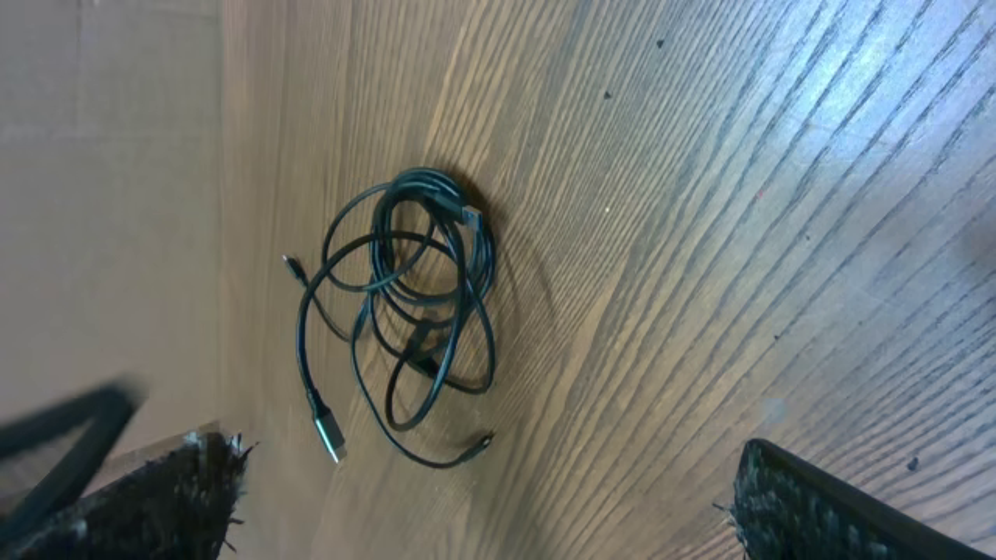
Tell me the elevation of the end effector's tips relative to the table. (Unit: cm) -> I'd estimate 16.6 centimetres.
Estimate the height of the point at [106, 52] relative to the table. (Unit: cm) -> Its height is 10.4 centimetres.
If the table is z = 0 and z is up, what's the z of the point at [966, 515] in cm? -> It's 0.0 centimetres up.
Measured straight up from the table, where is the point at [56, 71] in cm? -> Its height is 14.7 centimetres.
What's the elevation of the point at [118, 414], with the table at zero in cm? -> It's 20.6 centimetres up.
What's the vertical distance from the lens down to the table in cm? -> It's 22.1 centimetres up.
